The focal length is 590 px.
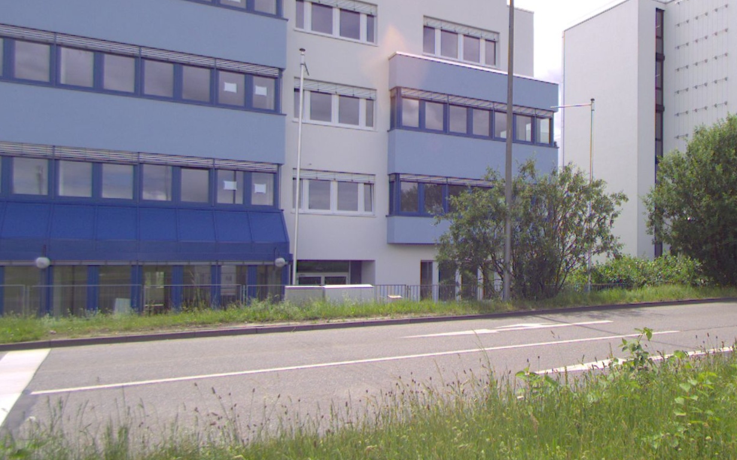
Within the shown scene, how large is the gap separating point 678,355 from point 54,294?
21.1 metres

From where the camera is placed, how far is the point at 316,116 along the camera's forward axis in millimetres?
25648

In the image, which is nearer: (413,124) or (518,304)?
(518,304)

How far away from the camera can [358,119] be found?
86.5ft

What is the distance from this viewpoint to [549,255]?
14737 mm

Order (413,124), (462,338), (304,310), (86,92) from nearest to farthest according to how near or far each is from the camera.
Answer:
1. (462,338)
2. (304,310)
3. (86,92)
4. (413,124)

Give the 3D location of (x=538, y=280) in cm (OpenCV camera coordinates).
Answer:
(465, 133, 1570)

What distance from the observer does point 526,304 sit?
1319 cm

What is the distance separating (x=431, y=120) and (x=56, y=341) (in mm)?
25180

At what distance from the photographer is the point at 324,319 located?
11.2m

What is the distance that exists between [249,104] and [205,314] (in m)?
14.0

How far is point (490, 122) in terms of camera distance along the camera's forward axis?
2775 cm

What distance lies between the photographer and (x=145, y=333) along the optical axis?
33.0 ft

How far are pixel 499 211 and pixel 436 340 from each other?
595 cm

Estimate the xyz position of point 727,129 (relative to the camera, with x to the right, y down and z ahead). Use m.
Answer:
(11.25, -3.07, 17.20)

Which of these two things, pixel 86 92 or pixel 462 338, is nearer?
pixel 462 338

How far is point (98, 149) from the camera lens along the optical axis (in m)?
21.8

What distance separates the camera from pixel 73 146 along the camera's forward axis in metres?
21.6

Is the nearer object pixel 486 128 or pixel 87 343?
pixel 87 343

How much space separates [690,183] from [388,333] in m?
13.0

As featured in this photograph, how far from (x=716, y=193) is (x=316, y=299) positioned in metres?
13.6

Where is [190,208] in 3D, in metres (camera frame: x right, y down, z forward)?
(-6.38, -0.75, 22.64)

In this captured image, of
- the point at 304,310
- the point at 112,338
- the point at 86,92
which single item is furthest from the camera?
the point at 86,92
